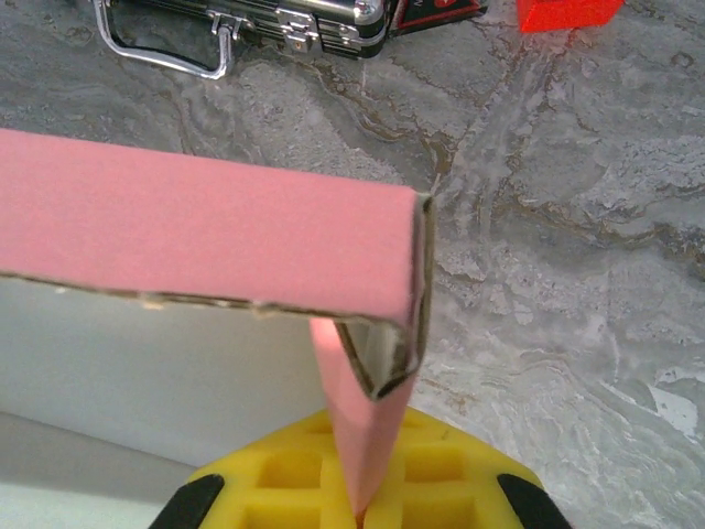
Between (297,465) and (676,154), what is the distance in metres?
0.330

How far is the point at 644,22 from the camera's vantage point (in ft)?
0.978

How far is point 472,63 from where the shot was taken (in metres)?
0.303

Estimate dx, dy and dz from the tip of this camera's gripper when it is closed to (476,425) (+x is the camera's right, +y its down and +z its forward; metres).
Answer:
(0.078, 0.068, 0.183)

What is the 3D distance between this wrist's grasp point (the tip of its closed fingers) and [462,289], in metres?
0.206

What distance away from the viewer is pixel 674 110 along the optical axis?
0.290 m

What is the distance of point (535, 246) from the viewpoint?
0.286 meters

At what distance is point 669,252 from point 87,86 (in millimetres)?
429

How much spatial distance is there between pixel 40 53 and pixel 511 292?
1.284 ft

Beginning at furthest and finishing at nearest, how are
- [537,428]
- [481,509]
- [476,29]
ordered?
1. [476,29]
2. [537,428]
3. [481,509]

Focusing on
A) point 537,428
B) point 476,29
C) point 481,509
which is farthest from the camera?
point 476,29

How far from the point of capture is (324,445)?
0.073 meters

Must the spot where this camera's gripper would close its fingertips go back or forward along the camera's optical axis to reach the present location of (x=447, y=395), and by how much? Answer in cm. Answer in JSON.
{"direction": "forward", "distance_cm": 18.6}

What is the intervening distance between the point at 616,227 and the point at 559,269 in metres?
0.048

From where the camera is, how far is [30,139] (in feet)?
0.186

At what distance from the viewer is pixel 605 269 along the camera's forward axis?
0.923 ft

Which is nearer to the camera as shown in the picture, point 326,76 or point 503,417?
point 503,417

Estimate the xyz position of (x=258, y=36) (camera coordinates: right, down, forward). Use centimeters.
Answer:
(-6.9, -16.5, 30.9)

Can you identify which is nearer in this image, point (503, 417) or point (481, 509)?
point (481, 509)

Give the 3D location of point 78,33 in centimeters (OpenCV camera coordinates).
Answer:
(-21.1, -17.7, 32.6)

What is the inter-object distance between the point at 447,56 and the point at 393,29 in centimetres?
4.3

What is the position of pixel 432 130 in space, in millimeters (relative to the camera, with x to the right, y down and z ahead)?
(55, -94, 300)

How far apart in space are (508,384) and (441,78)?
214mm

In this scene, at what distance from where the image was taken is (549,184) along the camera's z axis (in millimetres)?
290

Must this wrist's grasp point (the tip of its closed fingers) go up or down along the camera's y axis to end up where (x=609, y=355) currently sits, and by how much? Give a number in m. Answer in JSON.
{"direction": "down", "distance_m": 0.023}

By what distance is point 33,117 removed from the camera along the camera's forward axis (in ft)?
1.054
